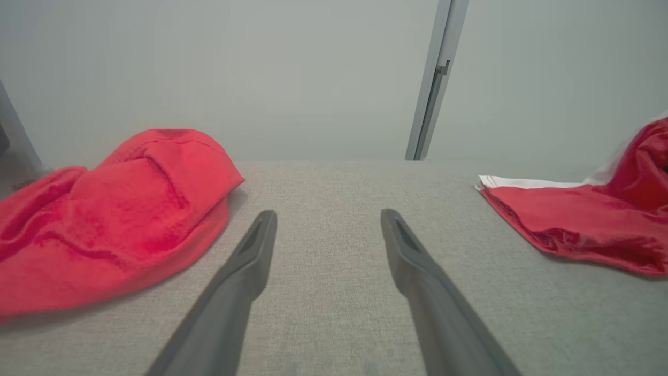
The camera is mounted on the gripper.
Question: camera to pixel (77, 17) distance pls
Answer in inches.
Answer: 19.1 inches

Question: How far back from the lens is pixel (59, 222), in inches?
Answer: 7.3 inches

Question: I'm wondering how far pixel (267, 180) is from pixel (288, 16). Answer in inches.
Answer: 15.6 inches

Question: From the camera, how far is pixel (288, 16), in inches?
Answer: 21.4 inches

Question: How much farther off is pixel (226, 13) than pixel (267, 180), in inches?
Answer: 7.3 inches

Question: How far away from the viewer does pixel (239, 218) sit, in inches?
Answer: 10.4 inches

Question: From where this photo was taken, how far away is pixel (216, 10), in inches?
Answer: 20.5 inches

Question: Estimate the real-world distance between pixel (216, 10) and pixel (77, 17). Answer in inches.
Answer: 10.6 inches

